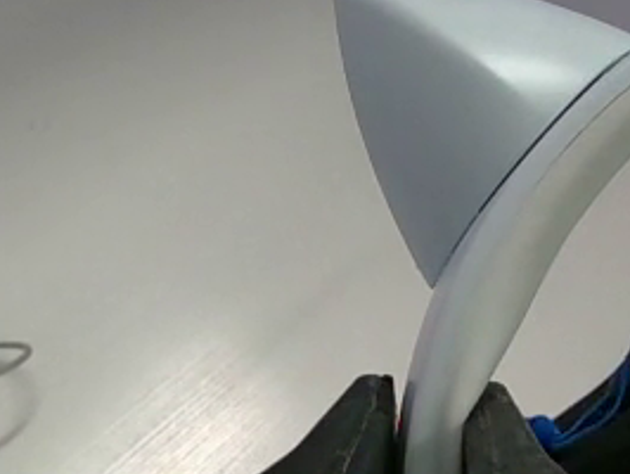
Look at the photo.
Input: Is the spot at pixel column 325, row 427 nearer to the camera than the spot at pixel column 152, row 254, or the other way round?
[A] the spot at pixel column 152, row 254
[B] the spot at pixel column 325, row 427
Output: B
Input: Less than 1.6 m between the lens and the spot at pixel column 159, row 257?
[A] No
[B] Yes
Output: B
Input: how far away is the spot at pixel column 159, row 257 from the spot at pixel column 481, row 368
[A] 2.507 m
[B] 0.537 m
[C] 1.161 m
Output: B
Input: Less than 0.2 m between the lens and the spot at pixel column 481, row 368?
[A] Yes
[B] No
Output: A
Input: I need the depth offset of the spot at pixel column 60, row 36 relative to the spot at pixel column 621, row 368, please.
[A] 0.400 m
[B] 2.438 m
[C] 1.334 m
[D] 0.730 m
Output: A
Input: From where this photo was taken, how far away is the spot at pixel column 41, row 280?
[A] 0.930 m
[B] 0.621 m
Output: B
